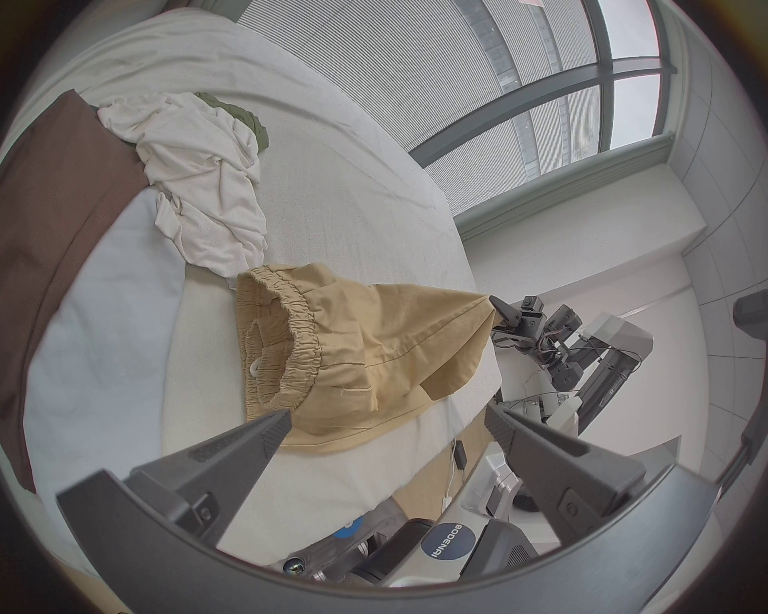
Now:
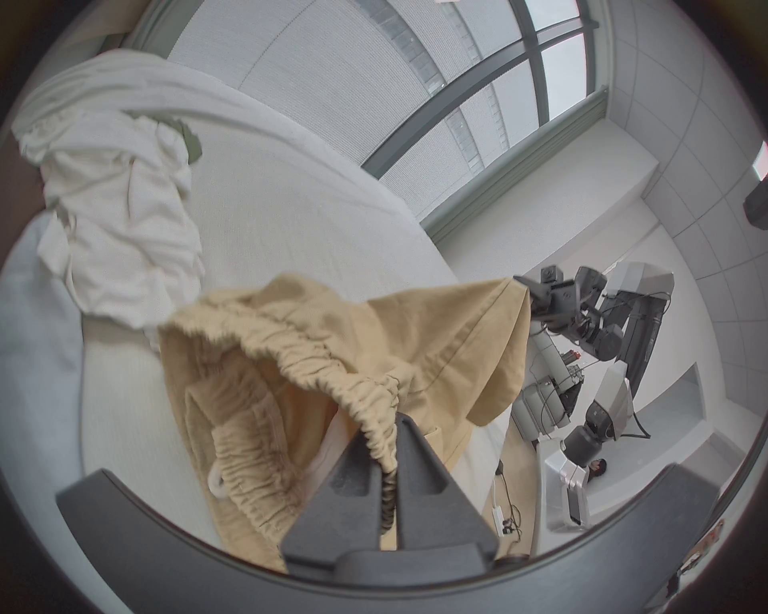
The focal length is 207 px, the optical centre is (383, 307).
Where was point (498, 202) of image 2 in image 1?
[538, 216]
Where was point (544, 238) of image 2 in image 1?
[572, 263]
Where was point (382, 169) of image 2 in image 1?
[429, 158]
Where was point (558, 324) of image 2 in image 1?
[523, 345]
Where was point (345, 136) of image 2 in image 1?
[400, 120]
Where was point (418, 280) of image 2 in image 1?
[428, 275]
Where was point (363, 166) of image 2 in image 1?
[415, 149]
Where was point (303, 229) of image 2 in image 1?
[339, 218]
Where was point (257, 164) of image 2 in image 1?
[311, 154]
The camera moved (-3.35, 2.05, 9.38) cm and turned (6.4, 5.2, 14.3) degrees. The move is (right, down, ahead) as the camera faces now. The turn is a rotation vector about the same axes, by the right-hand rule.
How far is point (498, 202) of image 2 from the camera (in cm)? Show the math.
In image 1: (538, 216)
Lens distortion: too large to triangulate
Depth by eye ≈ 176.5 cm
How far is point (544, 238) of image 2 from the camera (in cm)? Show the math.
In image 1: (572, 263)
Lens distortion: too large to triangulate
Depth by eye ≈ 155.4 cm
